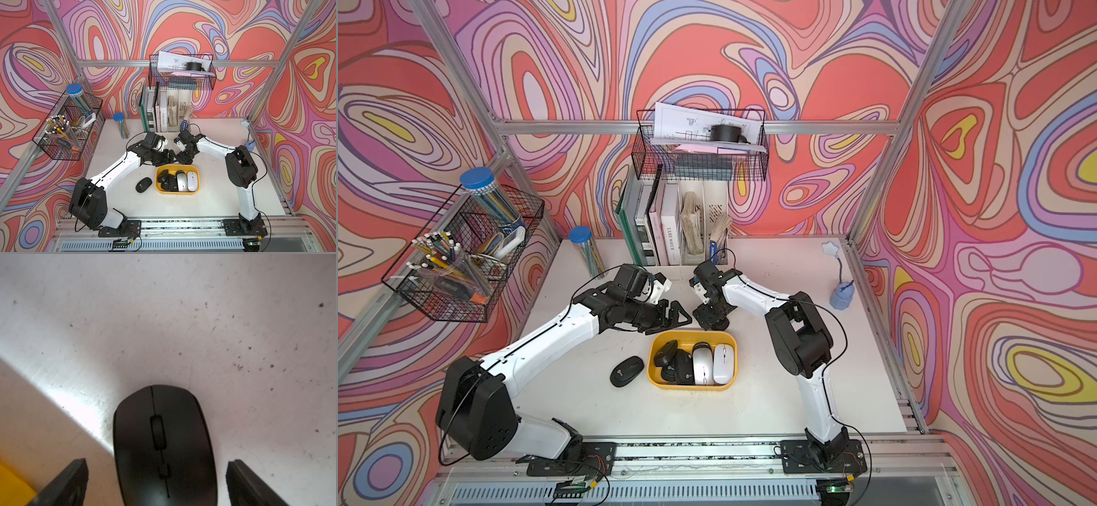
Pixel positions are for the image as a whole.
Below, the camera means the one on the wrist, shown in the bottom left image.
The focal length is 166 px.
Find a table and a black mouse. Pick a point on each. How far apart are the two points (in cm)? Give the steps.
Table: at (187, 303), depth ≈ 10.3 cm
Black mouse: at (164, 453), depth ≈ 9.1 cm
Offset in the image plane ≈ 8.2 cm
Depth offset = 10.3 - 9.1 = 1.2 cm
Distance = √(offset in the image plane² + depth offset²) = √(8.2² + 1.2²) = 8.3 cm
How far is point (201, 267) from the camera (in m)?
0.099
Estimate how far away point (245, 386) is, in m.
0.112
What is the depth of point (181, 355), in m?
0.108
